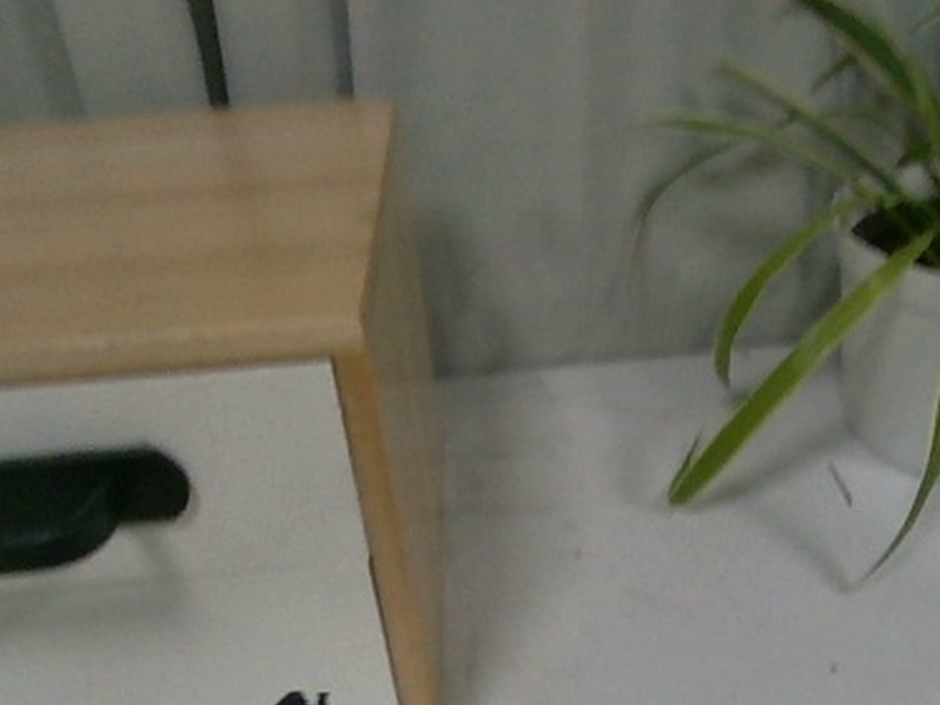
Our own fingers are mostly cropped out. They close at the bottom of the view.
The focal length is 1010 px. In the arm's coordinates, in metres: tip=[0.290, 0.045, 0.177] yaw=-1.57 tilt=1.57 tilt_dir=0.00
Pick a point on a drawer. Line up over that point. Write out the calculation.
Drawer: at (238, 423)
Spot straight below the gripper: below the image
Offset right in the image: about -0.108 m
Offset up in the image: about 0.210 m
Image right, in the arm's axes = (cos(yaw), sin(yaw)) = (cos(-1.57), sin(-1.57)) = (0.001, -1.000)
Image up, in the arm's axes = (-sin(yaw), cos(yaw)) = (1.000, 0.001)
Move = offset right * image right + offset up * image up = -0.108 * (0.001, -1.000) + 0.210 * (1.000, 0.001) = (0.210, 0.108) m
Target = tip + move = (0.290, 0.045) + (0.210, 0.108) = (0.500, 0.153) m
Length of the move = sqrt(0.210^2 + 0.108^2) = 0.236 m
Lined up to begin with (within 0.02 m)? 0.236 >= 0.02, so no
